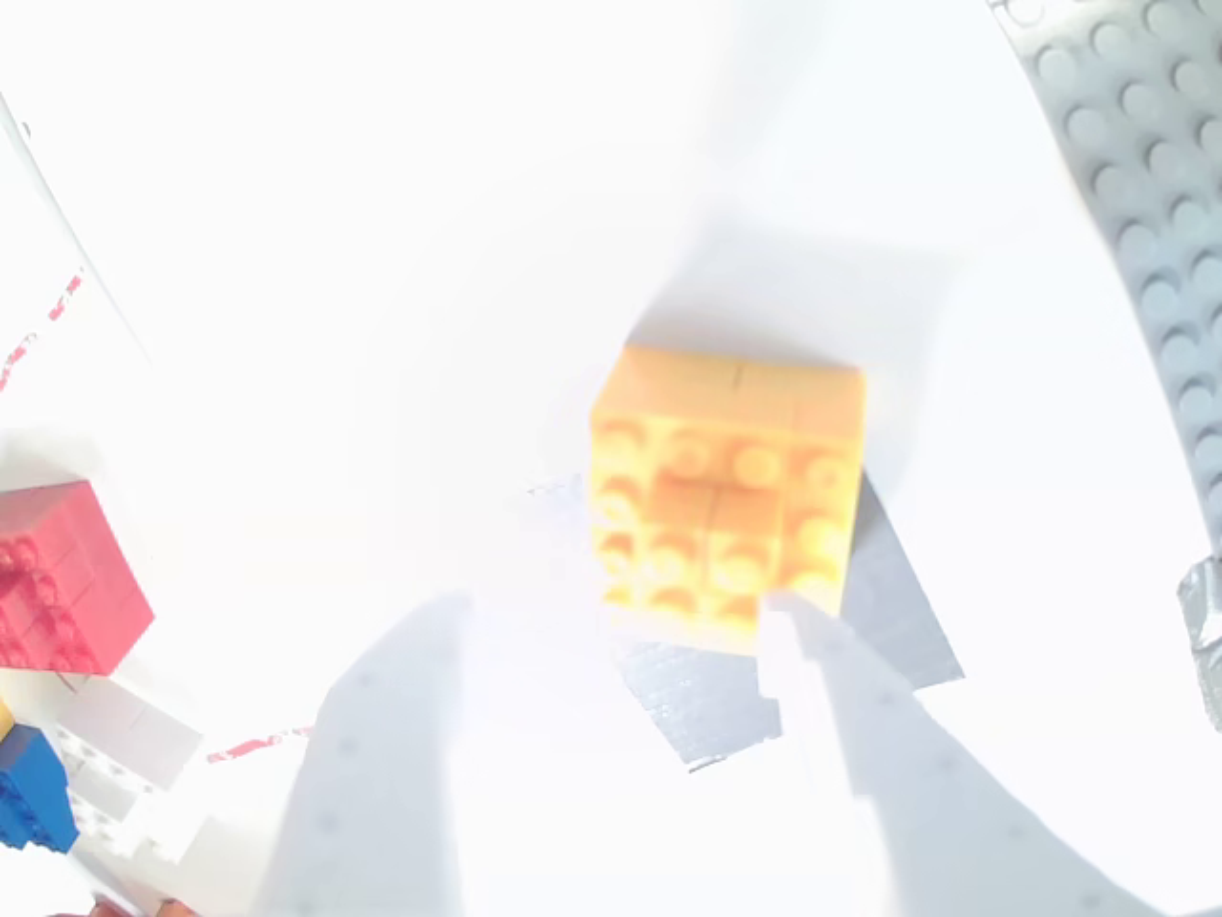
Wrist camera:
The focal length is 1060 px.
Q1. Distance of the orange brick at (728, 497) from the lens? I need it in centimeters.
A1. 12.3 cm.

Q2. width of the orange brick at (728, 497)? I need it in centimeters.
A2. 3.2 cm.

